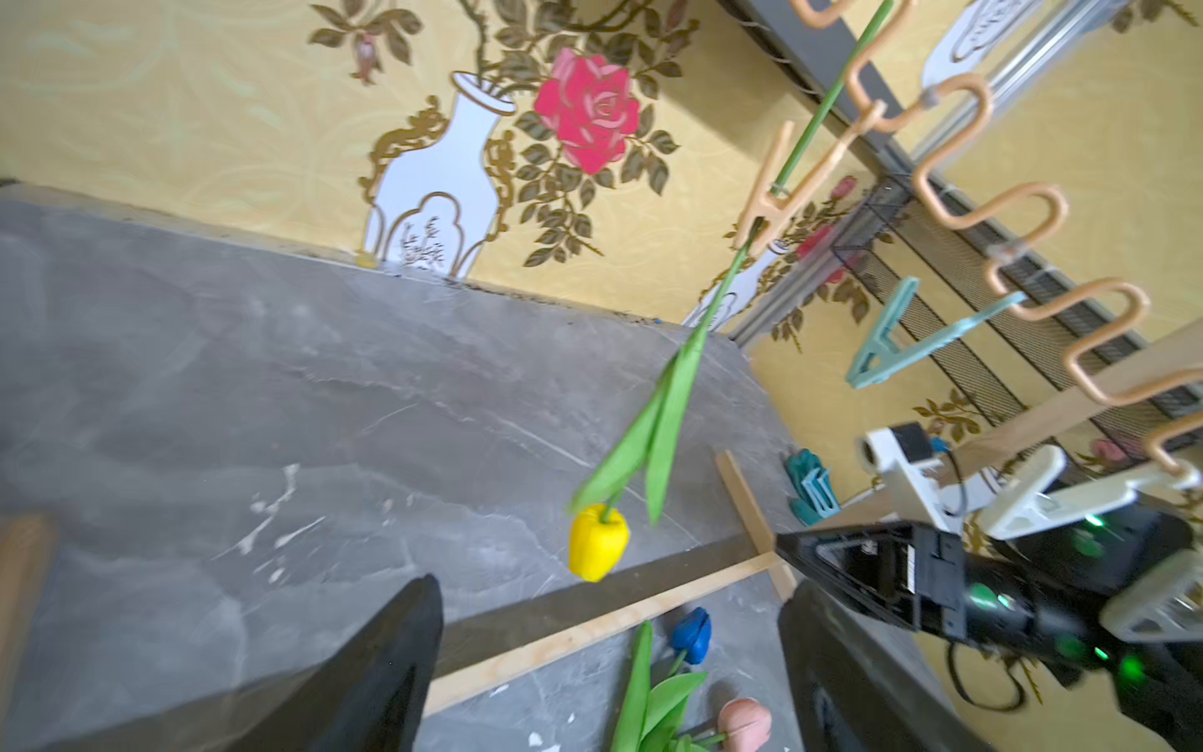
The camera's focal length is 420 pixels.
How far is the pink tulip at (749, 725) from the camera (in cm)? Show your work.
Actual span ≈ 4.5 cm
Endpoints: (717, 725), (770, 725)
Span in the image = 770 - 717 = 53 px
Distance from the camera = focal length * actual span / span in the image = 420 * 4.5 / 53 = 35.7 cm
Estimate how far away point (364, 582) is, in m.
0.288
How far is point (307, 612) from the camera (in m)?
0.263
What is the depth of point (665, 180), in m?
0.559
